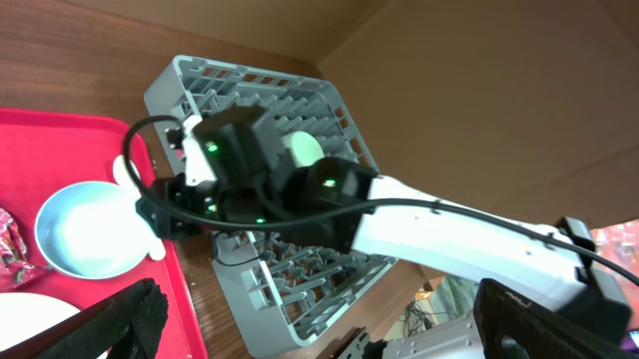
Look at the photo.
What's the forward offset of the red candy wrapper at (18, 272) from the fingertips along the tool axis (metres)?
0.181 metres
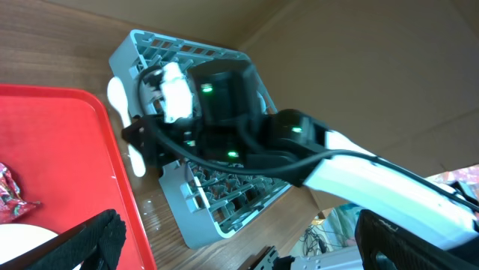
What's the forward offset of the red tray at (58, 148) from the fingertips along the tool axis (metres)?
0.287 metres
